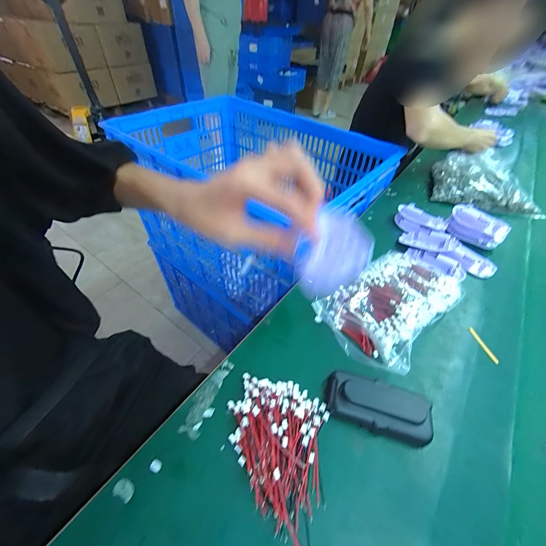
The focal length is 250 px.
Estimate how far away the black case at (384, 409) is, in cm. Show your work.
Endpoints: (324, 388), (433, 425)
Real span ≈ 12.6 cm
Span in the image = sqrt((433 - 324)^2 + (425 - 388)^2) = 115 px
Distance from the camera = focal length * real span / span in the image = 250 * 12.6 / 115 = 27.4 cm
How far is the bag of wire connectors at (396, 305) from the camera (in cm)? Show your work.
Endpoints: (417, 260), (347, 355)
Real span ≈ 17.1 cm
Span in the image = sqrt((417 - 347)^2 + (355 - 260)^2) = 118 px
Distance from the camera = focal length * real span / span in the image = 250 * 17.1 / 118 = 36.2 cm
